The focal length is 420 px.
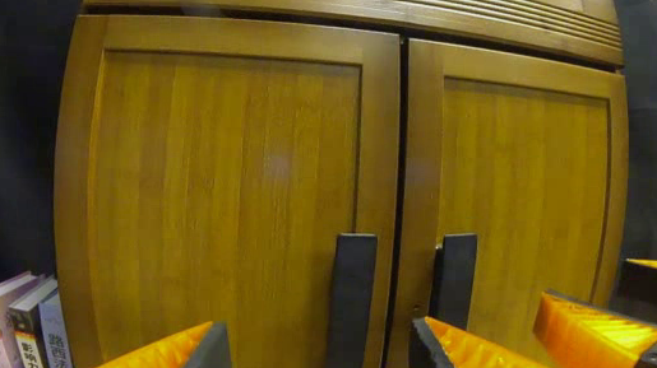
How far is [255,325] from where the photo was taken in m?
0.33

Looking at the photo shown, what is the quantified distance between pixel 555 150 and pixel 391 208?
18.4cm

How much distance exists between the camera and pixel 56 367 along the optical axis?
410 mm

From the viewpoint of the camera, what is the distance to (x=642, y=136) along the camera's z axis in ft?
3.12

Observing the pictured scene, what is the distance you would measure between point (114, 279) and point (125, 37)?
0.760ft

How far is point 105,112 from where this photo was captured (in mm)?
292

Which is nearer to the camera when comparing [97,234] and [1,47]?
[97,234]

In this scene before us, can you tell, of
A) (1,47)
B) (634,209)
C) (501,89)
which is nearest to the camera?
(501,89)

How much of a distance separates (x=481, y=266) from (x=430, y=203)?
9.2 centimetres

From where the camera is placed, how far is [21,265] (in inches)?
25.84

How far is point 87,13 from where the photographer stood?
286 millimetres

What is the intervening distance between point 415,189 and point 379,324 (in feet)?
0.46

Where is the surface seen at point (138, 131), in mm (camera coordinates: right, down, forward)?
(-153, -44, 300)

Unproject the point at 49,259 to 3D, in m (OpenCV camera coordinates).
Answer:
(-0.556, 0.193, 0.673)

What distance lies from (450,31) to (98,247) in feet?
1.24

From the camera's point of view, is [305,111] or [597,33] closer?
[305,111]

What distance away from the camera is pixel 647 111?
93.4 cm

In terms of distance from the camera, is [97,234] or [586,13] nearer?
[97,234]

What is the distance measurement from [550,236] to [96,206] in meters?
0.42

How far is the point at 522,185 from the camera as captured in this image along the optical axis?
0.36 meters

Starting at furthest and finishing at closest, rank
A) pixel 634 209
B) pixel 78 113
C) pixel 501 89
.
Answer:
pixel 634 209 > pixel 501 89 > pixel 78 113

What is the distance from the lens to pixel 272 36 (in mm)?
312

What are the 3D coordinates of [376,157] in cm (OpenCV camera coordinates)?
(4.0, -2.5, 33.7)
